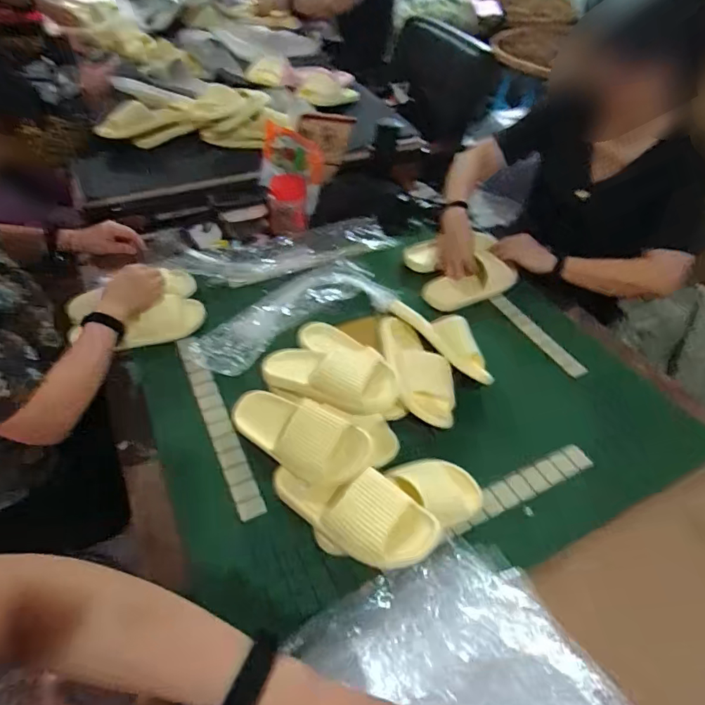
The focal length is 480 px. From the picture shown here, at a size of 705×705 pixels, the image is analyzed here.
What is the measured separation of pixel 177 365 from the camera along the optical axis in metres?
0.887

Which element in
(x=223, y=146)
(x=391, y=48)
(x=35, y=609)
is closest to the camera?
(x=35, y=609)

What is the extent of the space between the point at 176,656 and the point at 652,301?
113.1 centimetres

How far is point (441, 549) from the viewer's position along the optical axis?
2.257ft

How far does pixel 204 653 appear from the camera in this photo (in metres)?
0.341

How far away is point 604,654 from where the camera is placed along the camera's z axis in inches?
26.05

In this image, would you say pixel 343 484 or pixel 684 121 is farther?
pixel 684 121

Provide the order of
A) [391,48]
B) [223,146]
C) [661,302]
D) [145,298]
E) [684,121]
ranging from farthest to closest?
[391,48] > [223,146] > [661,302] > [684,121] > [145,298]

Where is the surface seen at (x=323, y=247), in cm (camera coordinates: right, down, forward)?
(-6.7, -24.1, 109.9)

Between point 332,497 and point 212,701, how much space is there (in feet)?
1.141

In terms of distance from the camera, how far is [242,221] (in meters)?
1.127

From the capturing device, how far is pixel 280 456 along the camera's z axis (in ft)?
2.405

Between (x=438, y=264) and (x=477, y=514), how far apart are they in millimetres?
563

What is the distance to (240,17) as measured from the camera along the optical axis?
173.4cm

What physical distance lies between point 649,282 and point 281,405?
0.765 metres

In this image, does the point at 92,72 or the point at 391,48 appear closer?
the point at 92,72

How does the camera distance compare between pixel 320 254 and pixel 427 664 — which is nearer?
pixel 427 664

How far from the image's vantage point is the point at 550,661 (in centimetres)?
61.3

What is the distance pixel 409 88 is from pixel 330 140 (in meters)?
0.818

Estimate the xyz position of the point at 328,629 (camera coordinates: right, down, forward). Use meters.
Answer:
(-0.031, 0.340, 0.613)

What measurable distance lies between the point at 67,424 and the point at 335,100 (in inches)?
48.33

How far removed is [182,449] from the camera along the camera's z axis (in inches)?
31.04

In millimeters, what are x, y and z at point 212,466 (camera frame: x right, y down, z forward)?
(-224, 181, 771)
